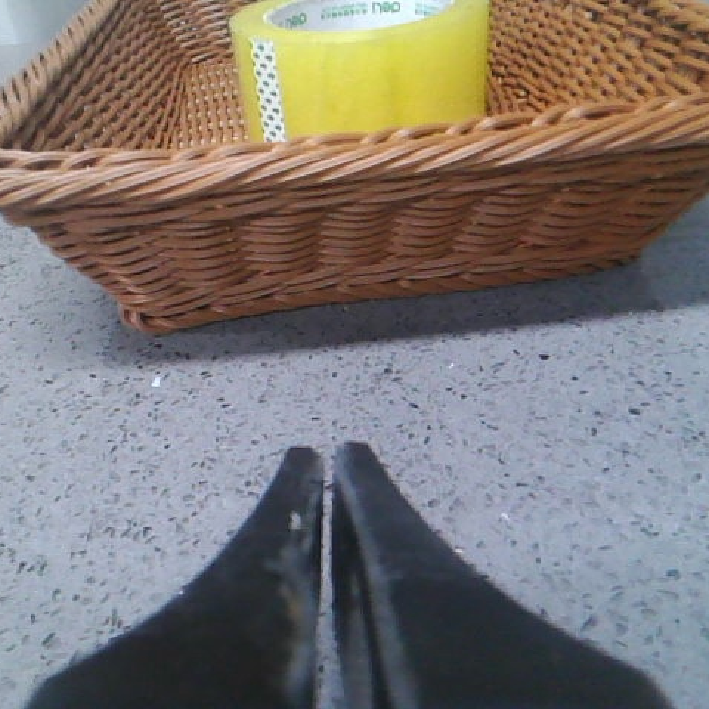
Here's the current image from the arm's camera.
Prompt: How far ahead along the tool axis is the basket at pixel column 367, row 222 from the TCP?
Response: Around 9.8 cm to go.

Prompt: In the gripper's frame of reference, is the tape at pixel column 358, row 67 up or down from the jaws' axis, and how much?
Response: The gripper should go 6.6 cm up.

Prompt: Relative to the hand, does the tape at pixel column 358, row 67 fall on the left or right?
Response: Right for the tape at pixel column 358, row 67.

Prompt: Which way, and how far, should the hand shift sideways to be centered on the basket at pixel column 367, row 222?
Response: From here, 1.4 cm to the right.

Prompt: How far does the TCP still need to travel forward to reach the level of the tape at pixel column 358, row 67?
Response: Approximately 19.2 cm.

